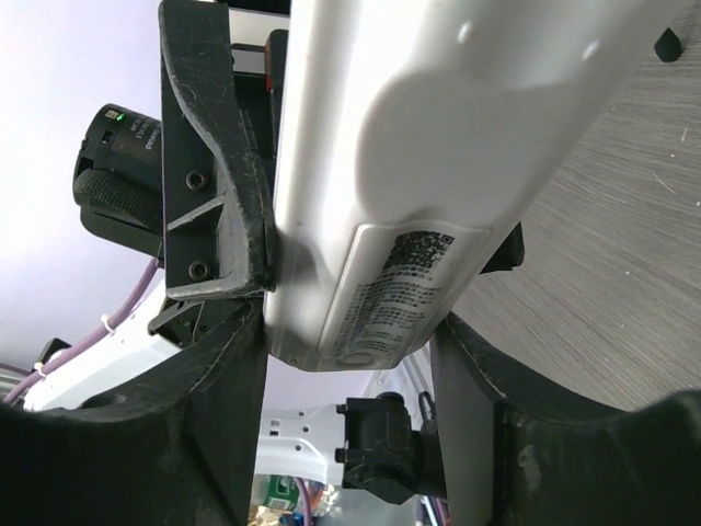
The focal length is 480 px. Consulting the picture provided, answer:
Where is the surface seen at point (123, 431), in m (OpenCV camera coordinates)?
(-0.026, 0.019, 0.054)

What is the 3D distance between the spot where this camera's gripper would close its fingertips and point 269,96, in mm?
94

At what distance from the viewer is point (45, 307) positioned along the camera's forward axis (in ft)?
2.202

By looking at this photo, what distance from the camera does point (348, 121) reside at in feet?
0.236

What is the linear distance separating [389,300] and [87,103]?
62.3 centimetres

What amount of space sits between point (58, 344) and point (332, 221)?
451 millimetres

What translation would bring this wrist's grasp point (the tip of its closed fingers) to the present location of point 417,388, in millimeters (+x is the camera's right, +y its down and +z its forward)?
(94, 158, 509)

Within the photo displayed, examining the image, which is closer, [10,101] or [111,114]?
[111,114]

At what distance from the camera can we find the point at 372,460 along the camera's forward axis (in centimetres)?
42.8

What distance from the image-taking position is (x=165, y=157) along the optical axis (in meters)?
0.155

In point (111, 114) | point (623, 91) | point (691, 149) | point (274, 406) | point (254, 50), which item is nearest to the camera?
point (254, 50)

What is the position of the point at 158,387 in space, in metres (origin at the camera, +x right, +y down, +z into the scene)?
(-0.034, 0.022, 0.083)

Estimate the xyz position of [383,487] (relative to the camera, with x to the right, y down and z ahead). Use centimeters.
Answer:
(3.1, 20.8, 43.7)

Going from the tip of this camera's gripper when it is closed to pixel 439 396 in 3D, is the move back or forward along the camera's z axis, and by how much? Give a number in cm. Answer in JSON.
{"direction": "back", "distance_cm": 1.9}

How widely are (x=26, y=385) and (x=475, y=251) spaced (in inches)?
17.04

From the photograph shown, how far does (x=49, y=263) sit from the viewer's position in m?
0.650

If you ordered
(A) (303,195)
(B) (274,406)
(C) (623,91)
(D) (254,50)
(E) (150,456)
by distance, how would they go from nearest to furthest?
(E) (150,456) < (A) (303,195) < (D) (254,50) < (C) (623,91) < (B) (274,406)

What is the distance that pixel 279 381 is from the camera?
31.33 inches

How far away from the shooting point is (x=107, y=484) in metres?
0.057

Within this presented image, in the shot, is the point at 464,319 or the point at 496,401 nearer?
the point at 496,401

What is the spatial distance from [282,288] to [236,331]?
0.065ft

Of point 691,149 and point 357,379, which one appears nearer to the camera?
point 691,149

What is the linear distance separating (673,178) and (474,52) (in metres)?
0.395

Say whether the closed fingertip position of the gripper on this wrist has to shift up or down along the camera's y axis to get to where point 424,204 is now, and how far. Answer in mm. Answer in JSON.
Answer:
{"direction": "up", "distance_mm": 28}

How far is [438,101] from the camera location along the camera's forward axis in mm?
67

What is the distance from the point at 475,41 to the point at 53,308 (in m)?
0.759

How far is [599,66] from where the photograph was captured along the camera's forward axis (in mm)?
63
